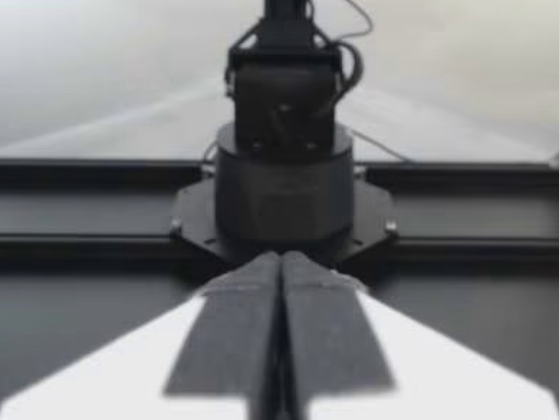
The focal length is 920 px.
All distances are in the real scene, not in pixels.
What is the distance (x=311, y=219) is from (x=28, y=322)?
0.237 m

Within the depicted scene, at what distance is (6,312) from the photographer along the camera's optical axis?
2.387ft

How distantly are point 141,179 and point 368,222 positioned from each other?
27.1cm

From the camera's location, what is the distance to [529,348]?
683 millimetres

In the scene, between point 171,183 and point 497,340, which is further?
point 171,183

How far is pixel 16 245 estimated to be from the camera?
0.807 meters

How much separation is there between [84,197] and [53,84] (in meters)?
0.159

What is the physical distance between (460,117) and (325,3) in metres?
0.193

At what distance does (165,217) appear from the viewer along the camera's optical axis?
34.71 inches

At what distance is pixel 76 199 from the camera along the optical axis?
918 millimetres

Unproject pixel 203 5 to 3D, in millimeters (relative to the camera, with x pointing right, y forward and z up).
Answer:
(-80, 975, 216)

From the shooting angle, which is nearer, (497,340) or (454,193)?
(497,340)

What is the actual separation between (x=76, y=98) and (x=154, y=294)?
34.3cm

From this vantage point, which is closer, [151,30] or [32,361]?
[32,361]

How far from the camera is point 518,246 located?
2.610ft

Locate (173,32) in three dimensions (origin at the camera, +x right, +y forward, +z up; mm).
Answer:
(-114, 987, 190)

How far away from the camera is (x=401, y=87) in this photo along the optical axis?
3.280 ft

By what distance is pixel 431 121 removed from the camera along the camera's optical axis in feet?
3.321

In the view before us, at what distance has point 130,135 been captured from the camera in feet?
3.396

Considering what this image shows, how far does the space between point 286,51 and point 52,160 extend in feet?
1.251

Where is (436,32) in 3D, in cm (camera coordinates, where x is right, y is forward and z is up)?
(16.5, 97.1, 18.8)
